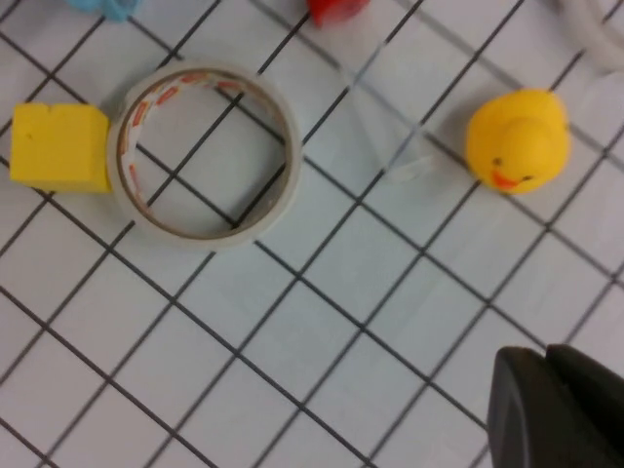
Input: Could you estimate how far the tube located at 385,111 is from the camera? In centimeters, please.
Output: Estimated at 31.2 centimeters.
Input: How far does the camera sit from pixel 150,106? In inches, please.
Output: I'd say 12.1 inches.
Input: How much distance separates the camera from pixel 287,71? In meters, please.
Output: Roughly 0.317 meters.
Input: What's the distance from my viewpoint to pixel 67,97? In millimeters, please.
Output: Looks like 316 millimeters.
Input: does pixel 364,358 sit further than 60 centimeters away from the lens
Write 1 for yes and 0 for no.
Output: 0
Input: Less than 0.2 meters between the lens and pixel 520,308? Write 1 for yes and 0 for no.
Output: 0
